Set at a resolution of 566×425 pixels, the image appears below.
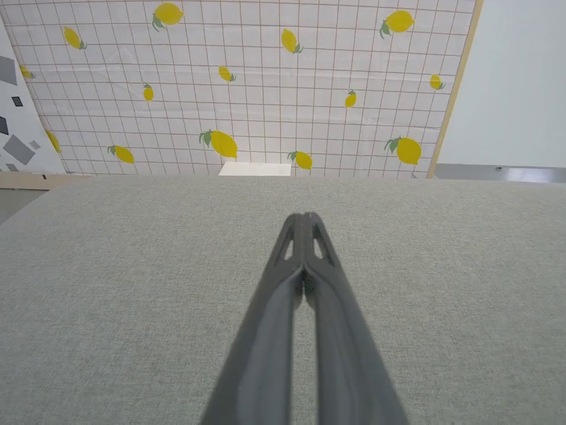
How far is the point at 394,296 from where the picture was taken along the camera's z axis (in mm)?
238

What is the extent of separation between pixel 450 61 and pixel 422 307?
766 millimetres

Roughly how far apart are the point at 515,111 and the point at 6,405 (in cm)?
133.6

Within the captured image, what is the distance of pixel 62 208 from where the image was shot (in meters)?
0.37

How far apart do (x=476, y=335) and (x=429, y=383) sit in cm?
5.7

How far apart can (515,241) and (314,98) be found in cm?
64.4

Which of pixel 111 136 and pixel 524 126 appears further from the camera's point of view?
pixel 524 126

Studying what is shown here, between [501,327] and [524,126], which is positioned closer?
[501,327]

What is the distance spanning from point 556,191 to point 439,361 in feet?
1.23

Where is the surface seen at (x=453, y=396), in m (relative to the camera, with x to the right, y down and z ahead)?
(0.107, 0.116, 0.178)

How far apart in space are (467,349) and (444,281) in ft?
0.20

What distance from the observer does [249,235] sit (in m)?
0.30

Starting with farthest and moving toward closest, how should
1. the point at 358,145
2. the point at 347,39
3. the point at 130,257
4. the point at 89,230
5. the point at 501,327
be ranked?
1. the point at 358,145
2. the point at 347,39
3. the point at 89,230
4. the point at 130,257
5. the point at 501,327

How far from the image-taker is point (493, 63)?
0.86 metres

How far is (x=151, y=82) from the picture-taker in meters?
0.80

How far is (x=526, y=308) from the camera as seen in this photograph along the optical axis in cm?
22.5

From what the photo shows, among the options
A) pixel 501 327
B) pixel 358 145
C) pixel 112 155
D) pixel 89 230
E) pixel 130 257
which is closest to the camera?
pixel 501 327

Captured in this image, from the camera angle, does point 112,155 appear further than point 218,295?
Yes

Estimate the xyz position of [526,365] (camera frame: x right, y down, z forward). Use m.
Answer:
(0.168, 0.106, 0.190)

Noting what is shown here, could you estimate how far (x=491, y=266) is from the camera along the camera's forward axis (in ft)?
0.86

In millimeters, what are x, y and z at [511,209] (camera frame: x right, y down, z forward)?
(283, -3, 344)

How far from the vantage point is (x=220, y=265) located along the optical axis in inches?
10.58

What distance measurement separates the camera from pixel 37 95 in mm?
838
